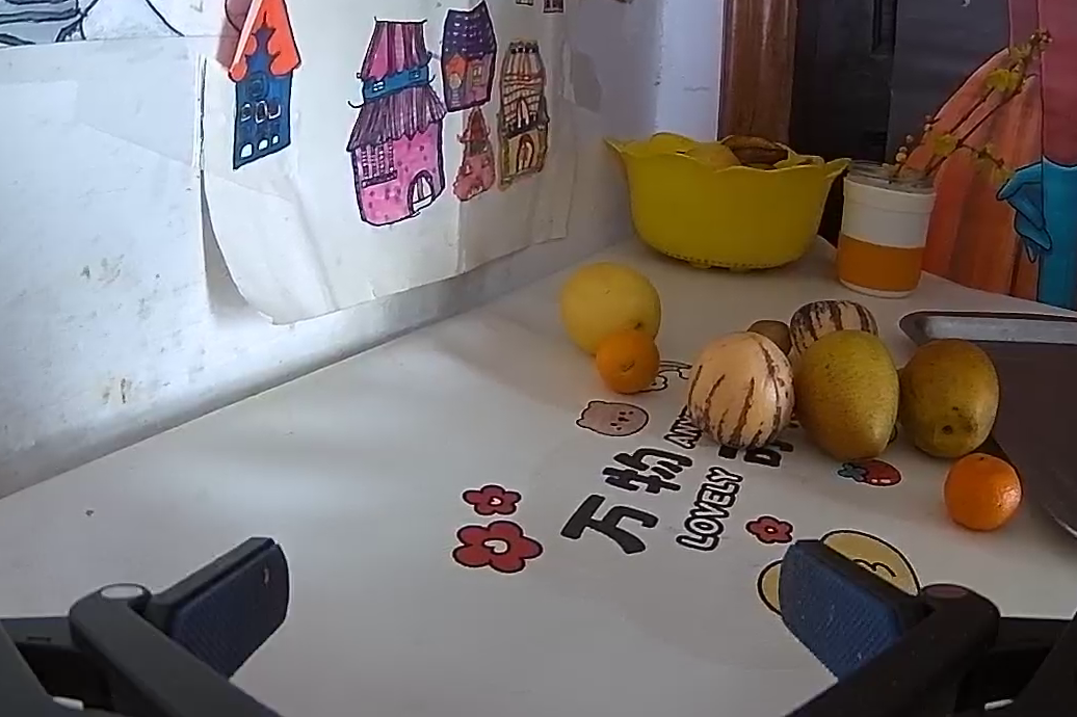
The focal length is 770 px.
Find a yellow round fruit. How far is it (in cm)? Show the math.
Position in the image: (605, 297)
Opposite edges: (562, 317), (656, 291)
Size in the image = √((656 - 562)² + (317 - 291)²) = 98 px
True size ≈ 5.4 cm
Distance = focal length · true size / size in the image = 770 · 5.4 / 98 = 42.4 cm
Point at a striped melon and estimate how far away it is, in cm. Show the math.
Position in the image: (743, 376)
Opposite edges: (741, 333), (741, 448)
Size in the image = 448 - 333 = 115 px
True size ≈ 5.1 cm
Distance = focal length · true size / size in the image = 770 · 5.1 / 115 = 34.1 cm
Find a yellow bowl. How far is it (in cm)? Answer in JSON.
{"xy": [703, 208], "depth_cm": 59.5}
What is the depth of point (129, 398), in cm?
28.0
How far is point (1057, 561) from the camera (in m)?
0.25
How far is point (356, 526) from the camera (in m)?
0.26
